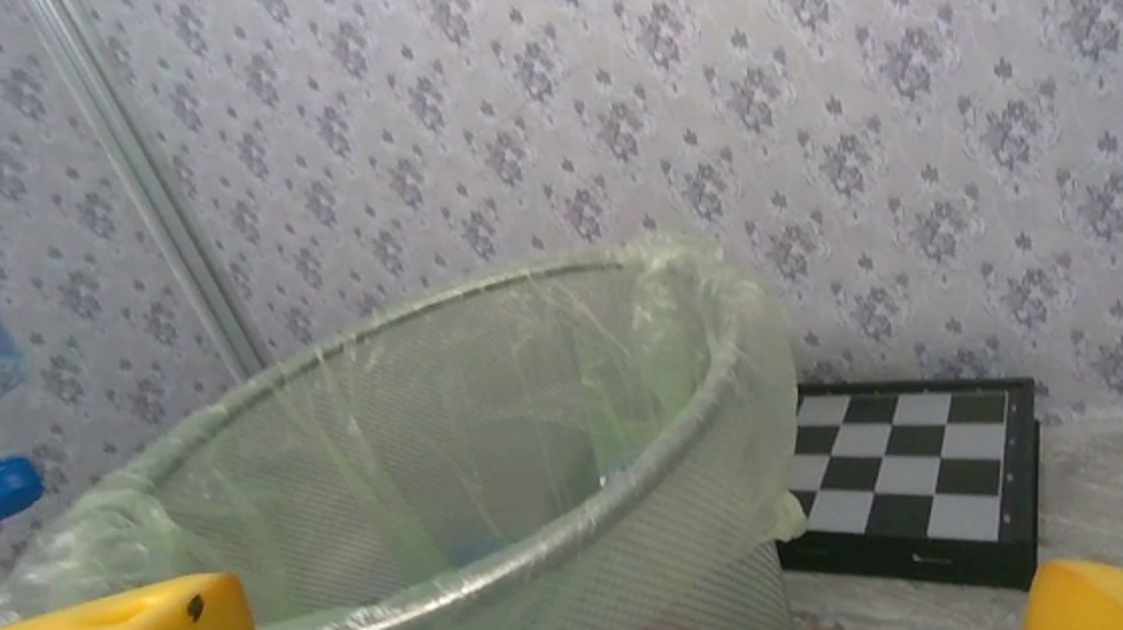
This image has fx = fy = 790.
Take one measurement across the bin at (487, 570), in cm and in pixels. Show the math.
True size ≈ 27.3 cm
Opposite edges: (59, 516), (776, 516)
Size in the image = 776 − 59 = 717 px
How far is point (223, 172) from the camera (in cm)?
83.8
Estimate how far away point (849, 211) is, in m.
0.620
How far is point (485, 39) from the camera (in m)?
0.660
